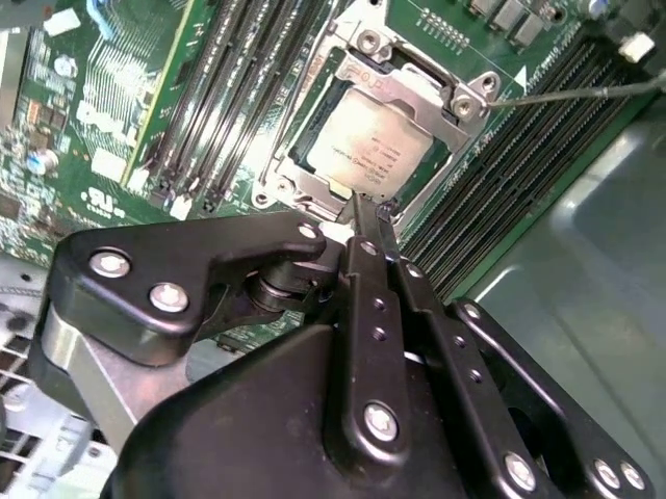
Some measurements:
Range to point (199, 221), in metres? The estimated depth of point (199, 221) from the camera is 0.094 metres.
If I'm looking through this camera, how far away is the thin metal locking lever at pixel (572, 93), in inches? Seen from the camera, the thin metal locking lever at pixel (572, 93) lies at a depth of 5.1 inches.
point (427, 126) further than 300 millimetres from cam no
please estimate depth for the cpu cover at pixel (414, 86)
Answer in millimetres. From where the picture was taken, the cpu cover at pixel (414, 86) is about 152 millimetres away.
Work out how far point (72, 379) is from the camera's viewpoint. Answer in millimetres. The camera is separated from point (72, 379) by 75 millimetres.
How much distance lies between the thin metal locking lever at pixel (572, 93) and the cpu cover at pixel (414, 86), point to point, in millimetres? The thin metal locking lever at pixel (572, 93) and the cpu cover at pixel (414, 86) are 52 millimetres apart.
